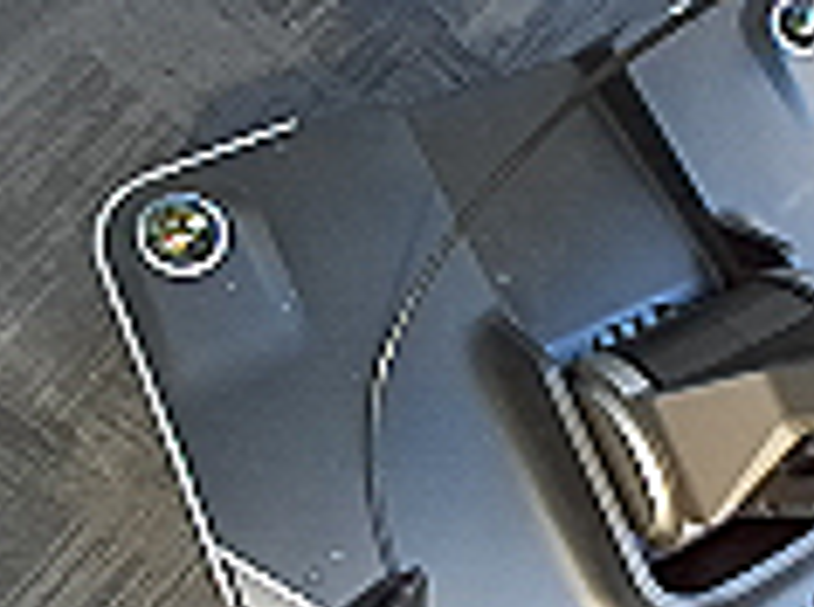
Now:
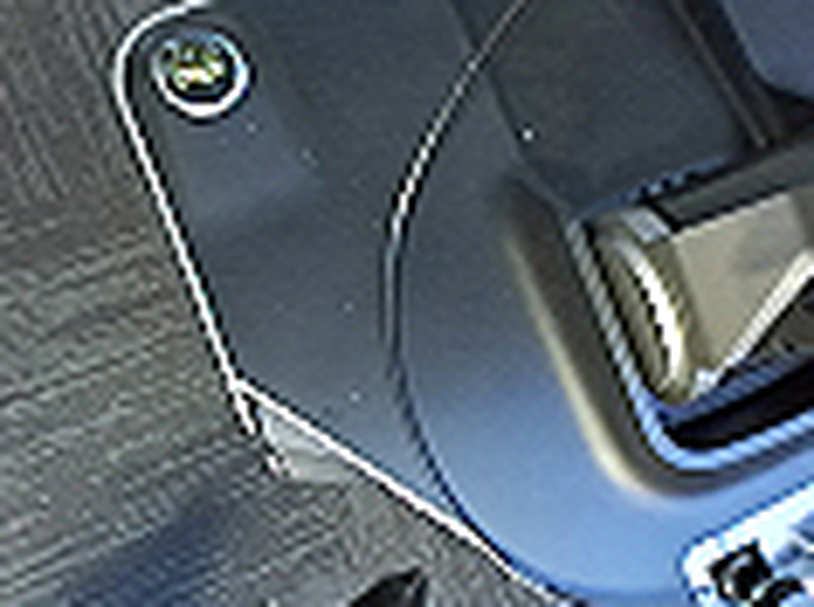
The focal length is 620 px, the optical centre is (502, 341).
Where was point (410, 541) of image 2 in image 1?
out of view
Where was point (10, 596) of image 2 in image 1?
out of view
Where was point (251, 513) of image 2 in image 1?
out of view
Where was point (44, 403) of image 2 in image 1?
out of view
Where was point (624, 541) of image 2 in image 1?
out of view
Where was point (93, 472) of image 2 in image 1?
out of view
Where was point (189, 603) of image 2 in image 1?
out of view
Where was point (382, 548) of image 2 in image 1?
out of view
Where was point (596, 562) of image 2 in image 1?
out of view
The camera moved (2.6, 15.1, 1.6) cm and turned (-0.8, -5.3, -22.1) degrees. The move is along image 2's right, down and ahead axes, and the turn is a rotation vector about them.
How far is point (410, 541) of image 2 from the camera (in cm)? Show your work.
In image 1: out of view, so can't triangulate
Depth ≈ 69.1 cm
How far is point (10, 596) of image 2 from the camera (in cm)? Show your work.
In image 1: out of view, so can't triangulate
Depth ≈ 60.8 cm
